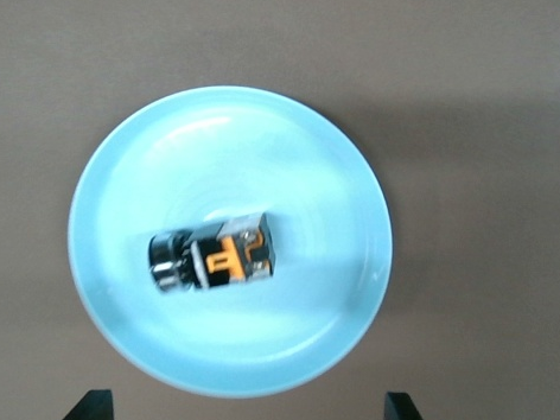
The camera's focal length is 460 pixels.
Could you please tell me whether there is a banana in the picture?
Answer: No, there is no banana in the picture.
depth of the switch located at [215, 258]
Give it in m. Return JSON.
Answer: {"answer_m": 0.245}
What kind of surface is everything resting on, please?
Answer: Everything rests on a plain brownish-grey surface.
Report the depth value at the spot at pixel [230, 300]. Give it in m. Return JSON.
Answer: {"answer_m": 0.285}
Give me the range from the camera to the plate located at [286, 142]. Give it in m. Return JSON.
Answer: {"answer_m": 0.262}
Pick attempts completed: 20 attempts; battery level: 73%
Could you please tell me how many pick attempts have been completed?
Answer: 20 attempts
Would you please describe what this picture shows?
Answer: A small black device with orange and silver parts lies on a round light blue plate, with two dark gripper tips visible at the bottom edge.
